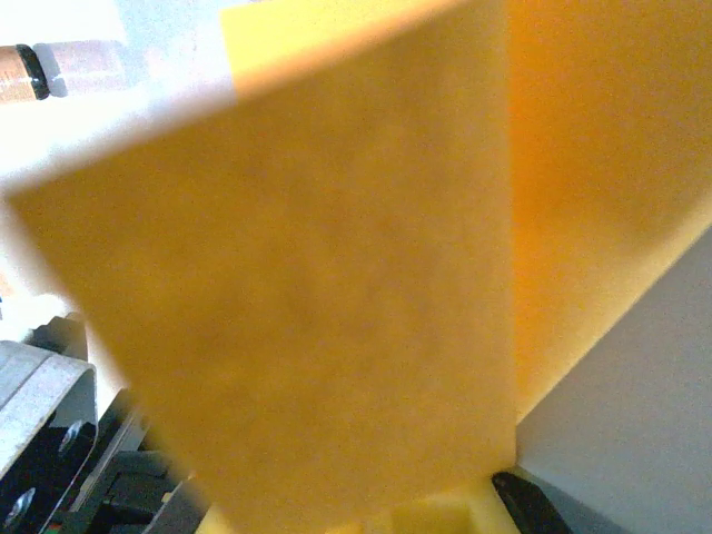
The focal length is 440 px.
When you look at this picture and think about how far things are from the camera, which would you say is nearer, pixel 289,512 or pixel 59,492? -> pixel 289,512
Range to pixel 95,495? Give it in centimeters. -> approximately 13.7 cm
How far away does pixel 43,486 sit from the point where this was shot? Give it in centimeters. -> approximately 11.6 cm
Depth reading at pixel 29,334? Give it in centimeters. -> approximately 11.2 cm
